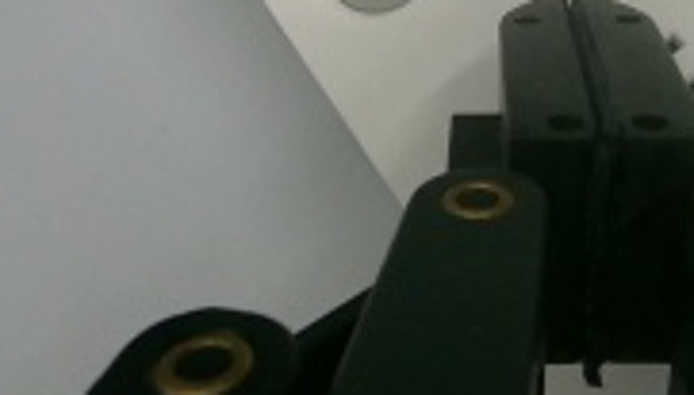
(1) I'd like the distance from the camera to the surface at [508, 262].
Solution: 0.07 m.
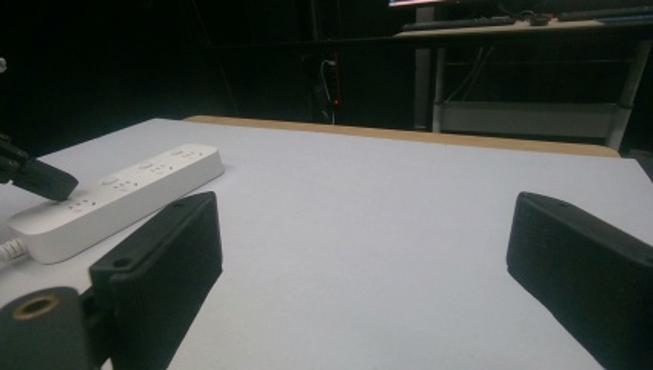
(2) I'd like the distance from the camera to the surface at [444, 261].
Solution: 0.25 m.
